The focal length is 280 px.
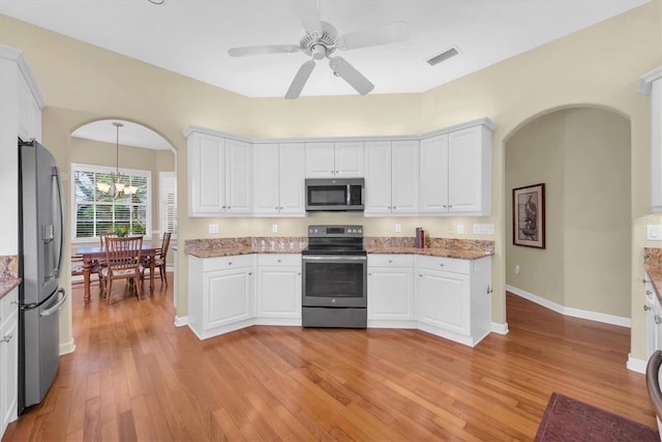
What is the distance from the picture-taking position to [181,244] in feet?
11.4

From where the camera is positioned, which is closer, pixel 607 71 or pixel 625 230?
pixel 607 71

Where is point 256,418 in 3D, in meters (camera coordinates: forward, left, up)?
(1.86, 0.49, -1.30)

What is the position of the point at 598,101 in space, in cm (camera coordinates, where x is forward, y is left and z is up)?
(264, -250, 111)

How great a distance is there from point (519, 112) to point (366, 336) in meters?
3.00

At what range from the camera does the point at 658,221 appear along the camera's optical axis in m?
2.33

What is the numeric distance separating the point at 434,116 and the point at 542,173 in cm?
191

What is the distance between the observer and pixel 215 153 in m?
3.42

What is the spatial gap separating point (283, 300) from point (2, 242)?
2365 mm

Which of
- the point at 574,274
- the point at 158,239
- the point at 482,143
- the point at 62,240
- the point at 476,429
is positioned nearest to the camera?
the point at 476,429

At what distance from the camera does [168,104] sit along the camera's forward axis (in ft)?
11.1

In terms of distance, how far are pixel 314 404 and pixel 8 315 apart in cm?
196

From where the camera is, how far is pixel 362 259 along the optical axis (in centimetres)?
331

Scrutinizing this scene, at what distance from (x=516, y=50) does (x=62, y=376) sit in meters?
5.29

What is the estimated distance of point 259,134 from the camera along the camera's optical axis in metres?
4.00

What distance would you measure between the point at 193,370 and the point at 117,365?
0.72 m

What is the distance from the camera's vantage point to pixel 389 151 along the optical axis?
11.9 ft

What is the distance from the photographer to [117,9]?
243cm

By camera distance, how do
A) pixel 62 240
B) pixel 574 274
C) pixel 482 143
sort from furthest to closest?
pixel 574 274 → pixel 482 143 → pixel 62 240

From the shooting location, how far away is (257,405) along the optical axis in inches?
78.3

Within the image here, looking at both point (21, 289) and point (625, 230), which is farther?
point (625, 230)

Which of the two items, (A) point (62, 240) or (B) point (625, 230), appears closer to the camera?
(A) point (62, 240)

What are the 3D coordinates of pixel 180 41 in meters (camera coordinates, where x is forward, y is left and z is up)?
(2.85, 1.52, 1.81)
